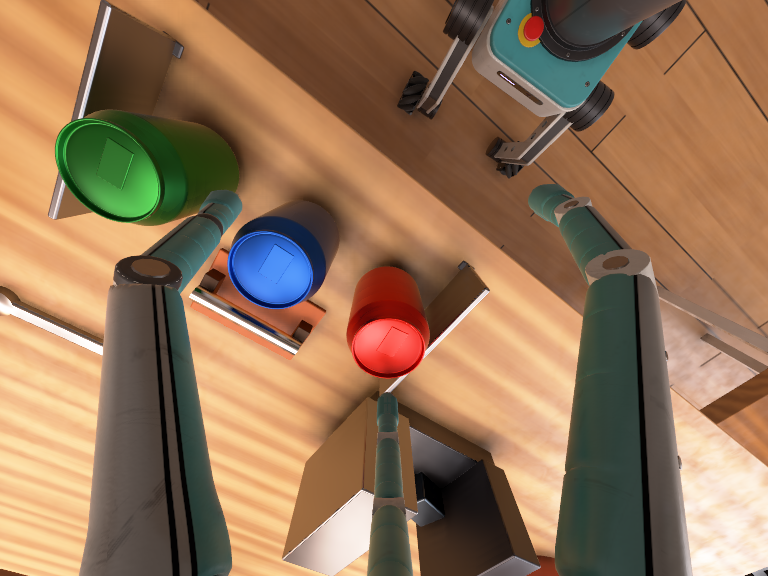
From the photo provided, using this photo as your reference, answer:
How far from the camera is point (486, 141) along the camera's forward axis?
0.933 m

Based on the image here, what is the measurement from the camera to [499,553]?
11.51 inches

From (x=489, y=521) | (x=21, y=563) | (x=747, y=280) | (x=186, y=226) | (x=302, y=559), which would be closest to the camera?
(x=186, y=226)

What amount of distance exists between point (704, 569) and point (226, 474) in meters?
0.904

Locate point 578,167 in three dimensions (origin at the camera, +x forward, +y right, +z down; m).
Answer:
(0.967, 0.652, -0.404)

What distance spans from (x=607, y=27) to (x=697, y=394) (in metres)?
1.779

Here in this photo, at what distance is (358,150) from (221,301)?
187 millimetres

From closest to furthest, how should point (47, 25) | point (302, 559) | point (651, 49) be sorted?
point (47, 25)
point (302, 559)
point (651, 49)

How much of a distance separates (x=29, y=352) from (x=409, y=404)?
0.452 m

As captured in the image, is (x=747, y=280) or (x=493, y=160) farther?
(x=747, y=280)

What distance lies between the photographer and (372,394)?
14.34 inches

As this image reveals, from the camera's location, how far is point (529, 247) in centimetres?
108.3

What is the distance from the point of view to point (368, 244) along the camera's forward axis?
0.925ft

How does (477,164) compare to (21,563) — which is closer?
(21,563)

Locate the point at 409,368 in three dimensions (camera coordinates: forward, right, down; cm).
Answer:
(22.4, 2.0, 6.2)

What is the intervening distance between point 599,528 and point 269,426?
0.422 metres

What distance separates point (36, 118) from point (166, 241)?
286 mm

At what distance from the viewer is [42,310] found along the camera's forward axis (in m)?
0.311

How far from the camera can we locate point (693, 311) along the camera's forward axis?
100.4 cm

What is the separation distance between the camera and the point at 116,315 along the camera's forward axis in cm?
6.5

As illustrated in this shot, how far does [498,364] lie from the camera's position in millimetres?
345

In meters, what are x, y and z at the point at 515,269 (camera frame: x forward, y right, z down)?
(0.294, 0.134, -0.019)
